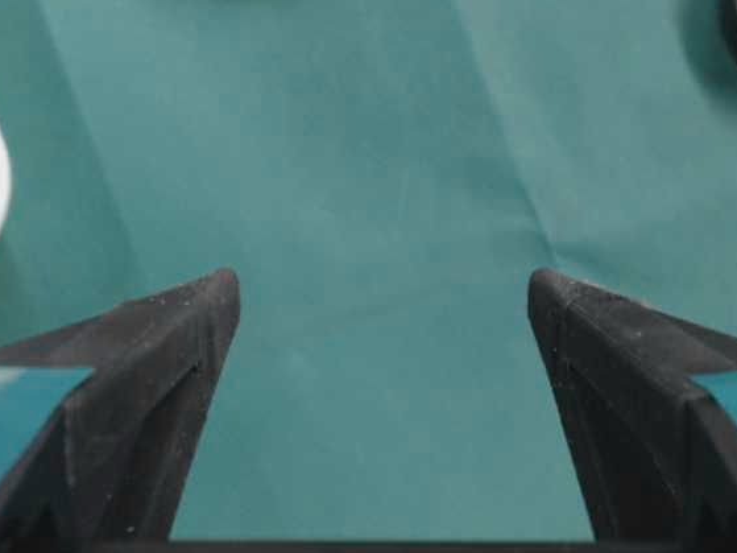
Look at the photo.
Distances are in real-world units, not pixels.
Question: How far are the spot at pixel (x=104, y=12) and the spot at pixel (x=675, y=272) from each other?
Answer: 20.9 cm

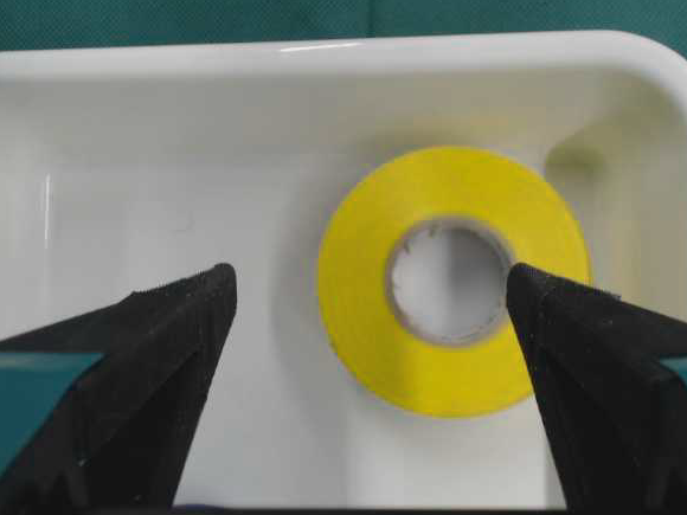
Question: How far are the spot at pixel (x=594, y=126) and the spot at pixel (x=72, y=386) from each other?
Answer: 16.2 cm

